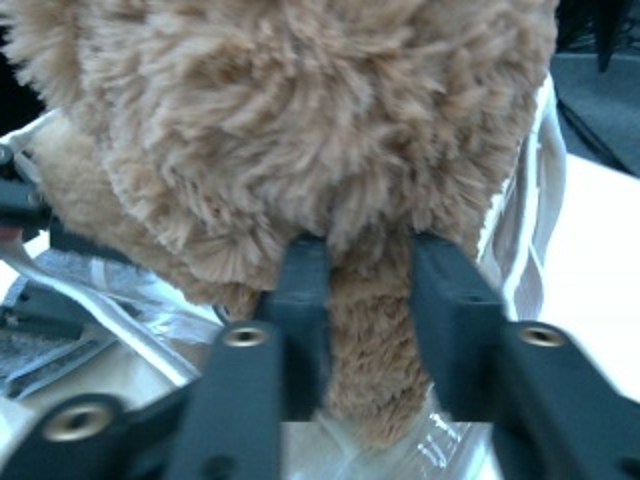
Judging by depth only, is the spot at pixel (449, 93) nearer to the viewer than the spot at pixel (575, 91)? (Y/N)
=> Y
distance camera the spot at pixel (613, 175)
Tell me briefly.
=> Roughly 40.5 cm from the viewpoint.
which is deeper the spot at pixel (141, 203) or the spot at pixel (223, 343)
Tell me briefly.
=> Probably the spot at pixel (141, 203).
Who's closer to the camera, the spot at pixel (509, 335) or the spot at pixel (567, 223)? Tell me briefly.
=> Looks like the spot at pixel (509, 335).
distance the spot at pixel (613, 175) and the spot at pixel (509, 335)
Tell me briefly.
=> Roughly 42.5 cm in a straight line.
How much distance lies between the spot at pixel (575, 91) and the spot at pixel (141, 203), point to point? Tell me briefly.
=> Looks like 185.4 cm.
The spot at pixel (567, 223) is how far from the spot at pixel (223, 343)? Tell me briefly.
=> Best guess: 38.4 cm.
